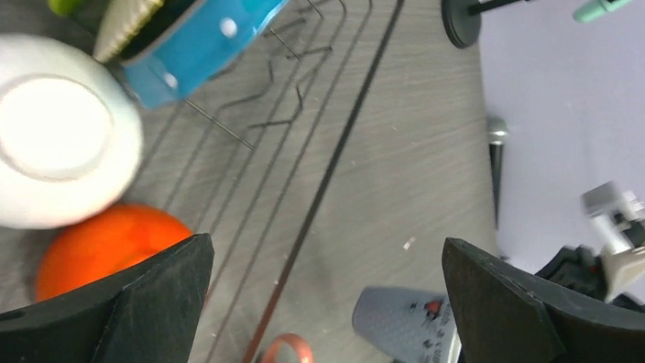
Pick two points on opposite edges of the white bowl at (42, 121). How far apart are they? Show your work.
True size ≈ 10.8 cm
Opposite edges: (43, 37), (43, 227)
Size in pixels = 227 − 37 = 190 px
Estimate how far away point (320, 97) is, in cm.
45.2
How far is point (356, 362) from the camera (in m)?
0.51
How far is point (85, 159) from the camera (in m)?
0.21
